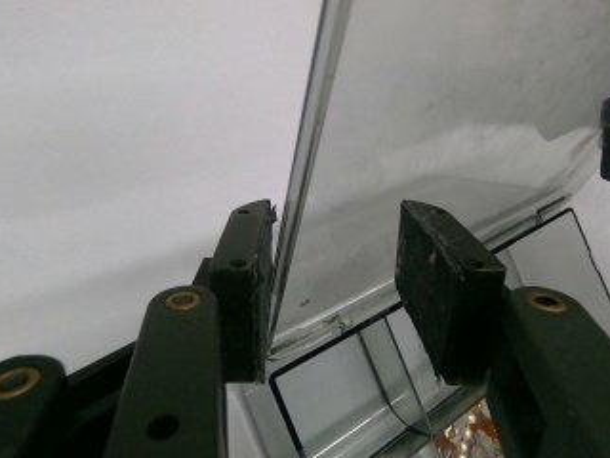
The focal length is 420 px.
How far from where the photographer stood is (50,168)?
156 mm

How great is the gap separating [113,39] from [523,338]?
0.632 ft

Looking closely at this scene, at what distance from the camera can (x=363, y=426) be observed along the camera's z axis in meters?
0.187

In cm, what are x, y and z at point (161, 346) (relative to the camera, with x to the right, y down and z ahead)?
(-2.2, 1.8, 6.2)

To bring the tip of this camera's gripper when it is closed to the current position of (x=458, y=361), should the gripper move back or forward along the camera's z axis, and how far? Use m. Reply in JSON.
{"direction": "back", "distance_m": 0.036}

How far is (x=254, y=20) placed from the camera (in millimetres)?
212

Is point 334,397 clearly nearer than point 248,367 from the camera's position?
No

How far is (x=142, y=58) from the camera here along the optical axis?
0.182 meters

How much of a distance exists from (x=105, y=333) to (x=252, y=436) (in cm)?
7.1

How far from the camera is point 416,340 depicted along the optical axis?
0.688ft

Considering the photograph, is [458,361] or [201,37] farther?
[201,37]

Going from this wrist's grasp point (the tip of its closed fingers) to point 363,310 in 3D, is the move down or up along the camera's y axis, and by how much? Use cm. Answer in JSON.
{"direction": "down", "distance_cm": 2.8}

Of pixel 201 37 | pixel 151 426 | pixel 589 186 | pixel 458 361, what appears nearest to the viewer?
pixel 151 426

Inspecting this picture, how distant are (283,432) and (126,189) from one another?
11.9 centimetres

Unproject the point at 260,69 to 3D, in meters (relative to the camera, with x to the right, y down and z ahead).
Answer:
(-0.023, -0.080, 0.207)

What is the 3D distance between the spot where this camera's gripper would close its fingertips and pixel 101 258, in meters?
0.097

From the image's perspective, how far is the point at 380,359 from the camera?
0.198 metres

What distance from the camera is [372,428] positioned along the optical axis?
0.620 ft

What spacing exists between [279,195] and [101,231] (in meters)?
0.078

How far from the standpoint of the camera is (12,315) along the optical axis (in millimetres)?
141

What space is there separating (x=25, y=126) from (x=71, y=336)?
0.270ft

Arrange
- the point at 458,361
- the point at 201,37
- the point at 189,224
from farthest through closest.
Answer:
the point at 201,37, the point at 189,224, the point at 458,361

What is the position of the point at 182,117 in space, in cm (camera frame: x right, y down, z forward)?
(-5.5, -5.0, 18.4)

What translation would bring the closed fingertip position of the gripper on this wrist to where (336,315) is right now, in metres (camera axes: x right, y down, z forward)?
(0.004, 0.029, 0.036)

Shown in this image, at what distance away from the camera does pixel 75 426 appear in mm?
63

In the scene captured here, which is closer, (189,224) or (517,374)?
(517,374)

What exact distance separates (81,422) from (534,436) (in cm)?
6.9
